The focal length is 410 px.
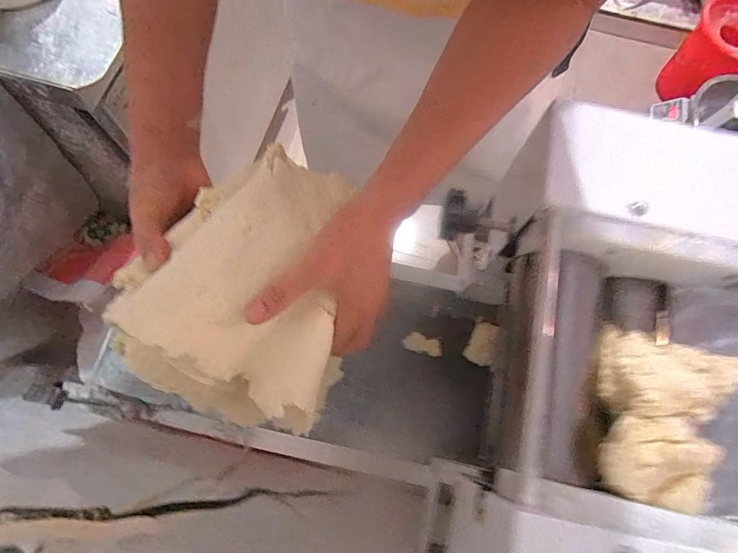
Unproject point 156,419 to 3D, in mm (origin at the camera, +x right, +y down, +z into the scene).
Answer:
(-343, 231, 664)

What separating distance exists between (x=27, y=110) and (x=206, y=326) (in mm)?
663

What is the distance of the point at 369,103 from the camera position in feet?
2.050

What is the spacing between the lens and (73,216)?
3.308 ft

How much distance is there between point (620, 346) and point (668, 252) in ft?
0.332

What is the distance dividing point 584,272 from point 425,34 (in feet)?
1.094

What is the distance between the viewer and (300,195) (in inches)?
14.67

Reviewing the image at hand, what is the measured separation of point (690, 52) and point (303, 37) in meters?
1.645

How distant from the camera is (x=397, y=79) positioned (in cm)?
56.9

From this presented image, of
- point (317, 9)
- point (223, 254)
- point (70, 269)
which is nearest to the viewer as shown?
point (223, 254)

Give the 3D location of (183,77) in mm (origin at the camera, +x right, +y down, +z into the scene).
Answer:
(-182, -197, 406)

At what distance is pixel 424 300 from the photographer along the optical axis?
2.591ft

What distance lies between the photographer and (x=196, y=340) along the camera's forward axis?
33.0 cm

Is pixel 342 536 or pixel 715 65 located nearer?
pixel 342 536

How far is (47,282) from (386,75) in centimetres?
87.9

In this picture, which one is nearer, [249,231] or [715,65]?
[249,231]

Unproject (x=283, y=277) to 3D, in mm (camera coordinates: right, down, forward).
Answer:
(-71, 1, 342)

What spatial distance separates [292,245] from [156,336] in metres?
0.127

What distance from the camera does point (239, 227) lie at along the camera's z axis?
0.342 metres

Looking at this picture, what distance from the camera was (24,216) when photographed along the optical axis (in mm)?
777

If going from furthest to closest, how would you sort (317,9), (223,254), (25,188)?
(25,188) > (317,9) > (223,254)

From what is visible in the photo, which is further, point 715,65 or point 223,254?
point 715,65

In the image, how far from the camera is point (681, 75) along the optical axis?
4.958 ft
